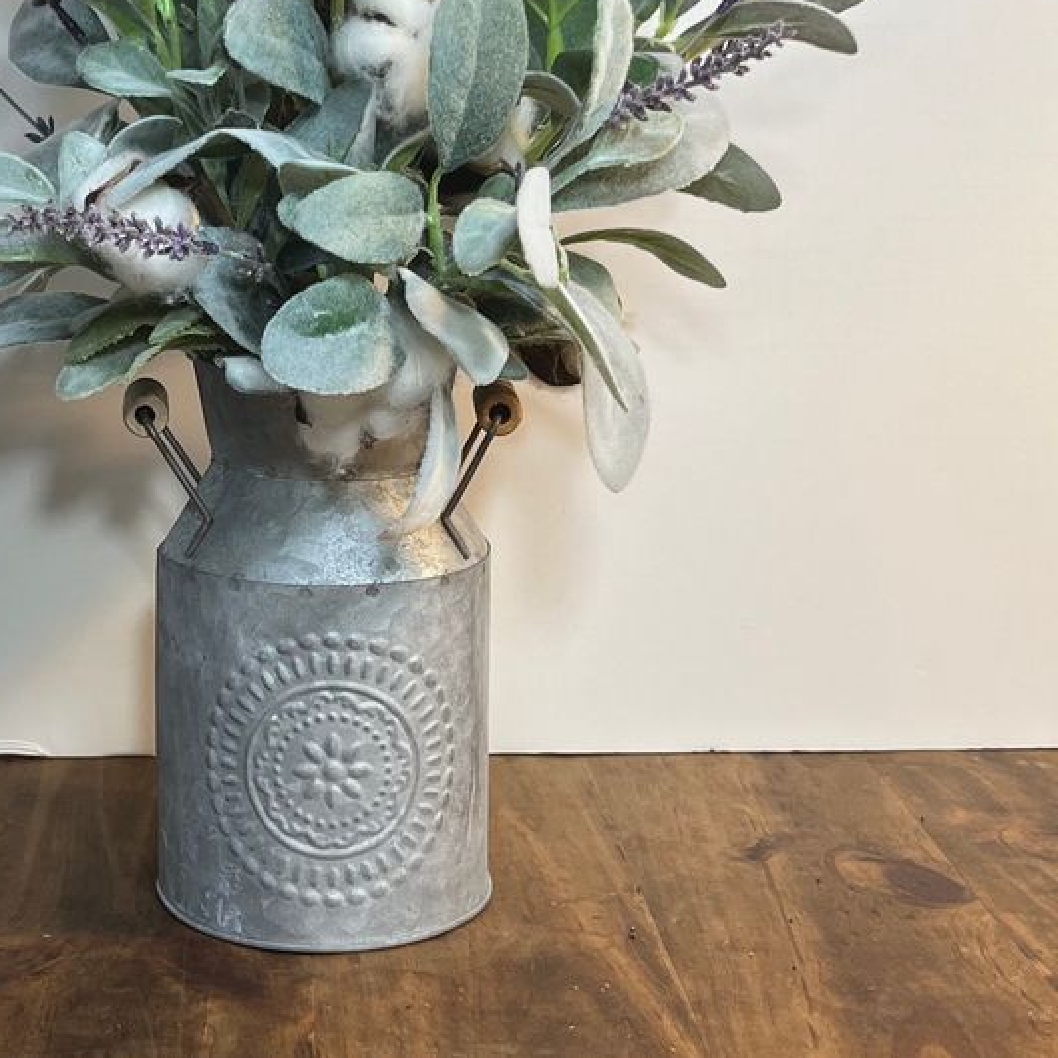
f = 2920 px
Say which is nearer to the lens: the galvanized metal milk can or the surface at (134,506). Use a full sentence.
Between the galvanized metal milk can and the surface at (134,506), the one that comes first in depth is the galvanized metal milk can.

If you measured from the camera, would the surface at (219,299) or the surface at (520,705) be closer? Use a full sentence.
Between the surface at (520,705) and the surface at (219,299), the nearer to the camera turns out to be the surface at (219,299).

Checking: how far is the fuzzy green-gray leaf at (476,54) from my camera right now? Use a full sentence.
Seen from the camera, the fuzzy green-gray leaf at (476,54) lies at a depth of 965 mm.

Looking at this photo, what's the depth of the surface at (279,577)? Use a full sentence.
The distance from the camera to the surface at (279,577) comes out to 1047 mm.

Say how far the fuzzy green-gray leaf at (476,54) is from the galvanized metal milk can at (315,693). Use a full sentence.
The 3D distance between the fuzzy green-gray leaf at (476,54) and the galvanized metal milk can at (315,693) comes to 245 mm.

